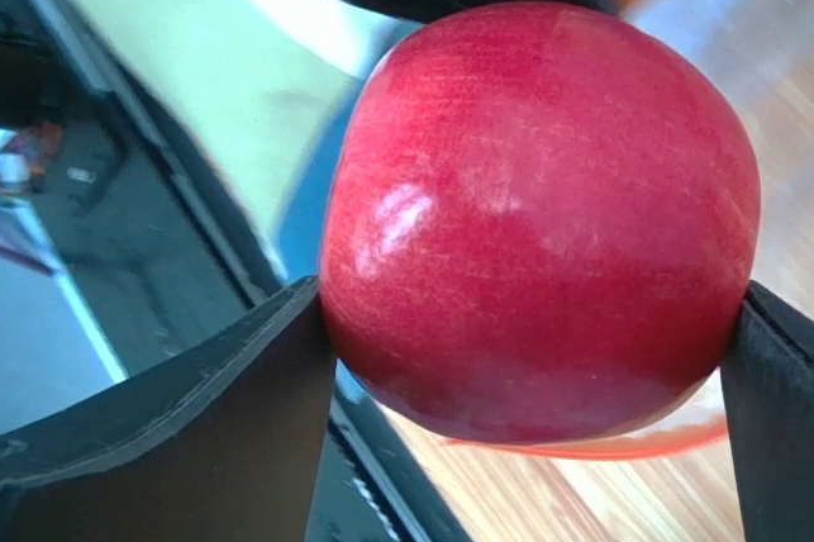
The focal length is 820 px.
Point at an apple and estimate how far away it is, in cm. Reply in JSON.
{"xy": [542, 215], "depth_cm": 11.4}
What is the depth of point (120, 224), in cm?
56.2
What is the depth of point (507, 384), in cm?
12.0
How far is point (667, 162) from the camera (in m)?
0.120
